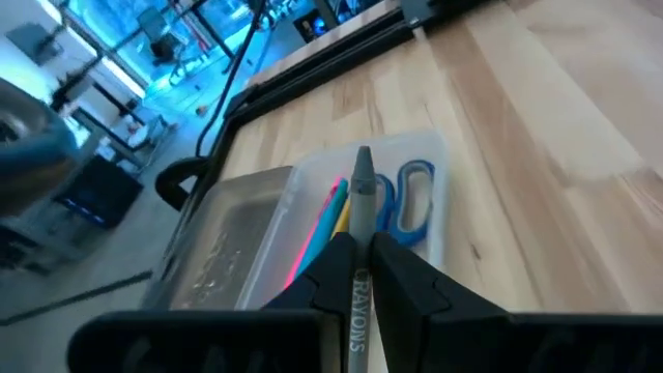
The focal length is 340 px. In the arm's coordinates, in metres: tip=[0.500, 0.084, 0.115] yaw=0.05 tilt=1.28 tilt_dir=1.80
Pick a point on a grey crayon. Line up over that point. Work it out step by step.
Grey crayon: at (363, 187)
Spot straight below the gripper: (364, 248)
Gap right in the picture ≈ 0.010 m
Gap up in the picture ≈ 0.004 m
Picture right, in the arm's axes = (cos(yaw), sin(yaw)) = (cos(0.05), sin(0.05)) = (0.999, 0.050)
Picture up, in the arm's axes = (-sin(yaw), cos(yaw)) = (-0.050, 0.999)
Move = gap right × picture right + gap up × picture up = 0.010 × (0.999, 0.050) + 0.004 × (-0.050, 0.999) = (0.010, 0.004) m
New position = tip + move = (0.500, 0.084) + (0.010, 0.004) = (0.510, 0.088) m
Distance to move = √(0.010² + 0.004²) = 0.011 m
Lined up to begin with (within 0.02 m)? 0.011 < 0.02, so yes
